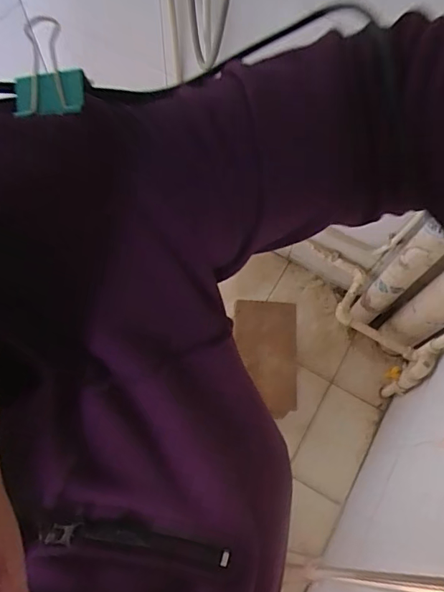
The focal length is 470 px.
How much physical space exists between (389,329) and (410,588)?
901 mm

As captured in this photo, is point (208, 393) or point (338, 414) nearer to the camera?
point (208, 393)

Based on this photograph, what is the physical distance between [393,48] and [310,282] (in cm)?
139.7

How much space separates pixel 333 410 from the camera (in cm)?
145.7

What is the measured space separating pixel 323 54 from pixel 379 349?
1.380m

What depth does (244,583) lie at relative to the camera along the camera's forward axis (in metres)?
0.277

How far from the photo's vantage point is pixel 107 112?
0.204m

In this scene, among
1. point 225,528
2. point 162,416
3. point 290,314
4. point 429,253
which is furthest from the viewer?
point 290,314

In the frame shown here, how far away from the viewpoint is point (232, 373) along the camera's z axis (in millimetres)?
279

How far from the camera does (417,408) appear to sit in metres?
1.351

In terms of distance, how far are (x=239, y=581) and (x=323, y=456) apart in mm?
1204

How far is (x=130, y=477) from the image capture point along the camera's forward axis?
0.224 meters

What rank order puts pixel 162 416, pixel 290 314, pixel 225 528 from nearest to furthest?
pixel 162 416 → pixel 225 528 → pixel 290 314

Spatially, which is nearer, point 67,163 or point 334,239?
point 67,163

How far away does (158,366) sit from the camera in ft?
0.748

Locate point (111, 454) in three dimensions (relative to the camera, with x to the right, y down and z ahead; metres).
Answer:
(-0.051, 0.073, 0.214)

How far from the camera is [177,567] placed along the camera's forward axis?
0.247m

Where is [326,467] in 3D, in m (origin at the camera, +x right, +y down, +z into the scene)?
(0.308, 0.509, 1.381)

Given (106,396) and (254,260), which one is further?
(254,260)

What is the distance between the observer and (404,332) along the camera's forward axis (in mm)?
1319

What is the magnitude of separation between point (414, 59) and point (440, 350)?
1.118m

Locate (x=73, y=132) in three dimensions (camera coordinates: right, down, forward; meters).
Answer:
(-0.063, -0.070, 0.200)

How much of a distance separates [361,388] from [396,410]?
12.6 centimetres
